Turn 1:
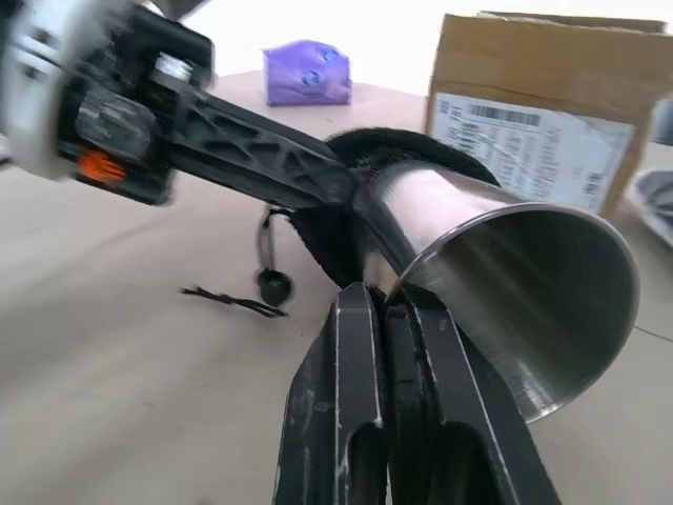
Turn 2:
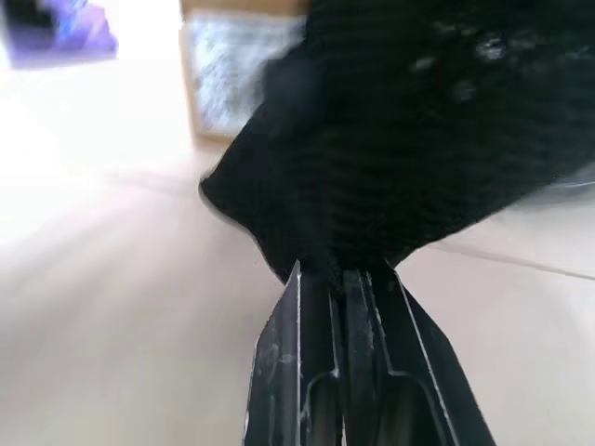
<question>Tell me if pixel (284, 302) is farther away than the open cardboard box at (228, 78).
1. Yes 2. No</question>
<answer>2</answer>
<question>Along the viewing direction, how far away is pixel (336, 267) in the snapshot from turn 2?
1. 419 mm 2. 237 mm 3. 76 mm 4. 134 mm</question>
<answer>3</answer>
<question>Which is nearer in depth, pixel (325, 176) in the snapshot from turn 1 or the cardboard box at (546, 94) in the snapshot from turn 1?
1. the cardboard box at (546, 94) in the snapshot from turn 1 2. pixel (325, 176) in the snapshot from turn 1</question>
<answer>2</answer>
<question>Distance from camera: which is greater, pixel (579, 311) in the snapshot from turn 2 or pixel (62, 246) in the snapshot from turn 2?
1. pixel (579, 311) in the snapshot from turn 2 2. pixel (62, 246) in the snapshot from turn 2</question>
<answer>2</answer>
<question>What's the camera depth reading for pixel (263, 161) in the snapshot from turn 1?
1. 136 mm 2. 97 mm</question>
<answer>1</answer>
